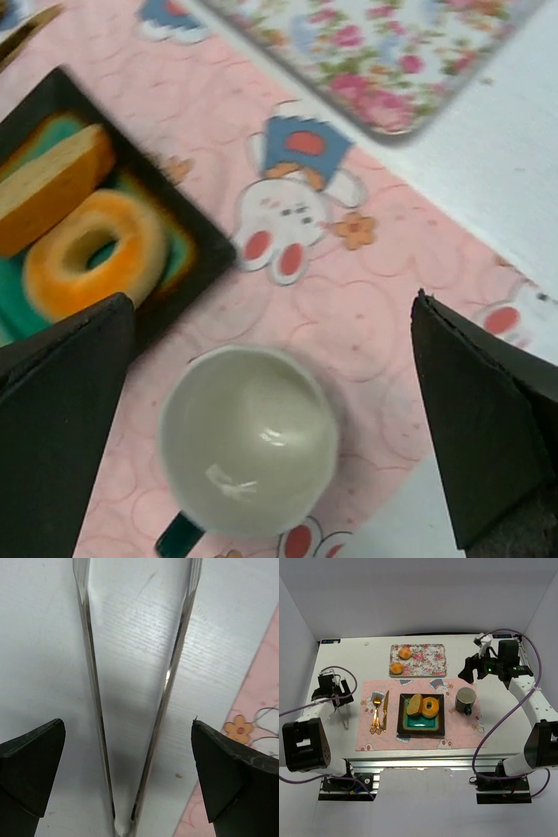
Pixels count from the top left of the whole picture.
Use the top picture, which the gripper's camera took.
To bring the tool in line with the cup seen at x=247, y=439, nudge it left.
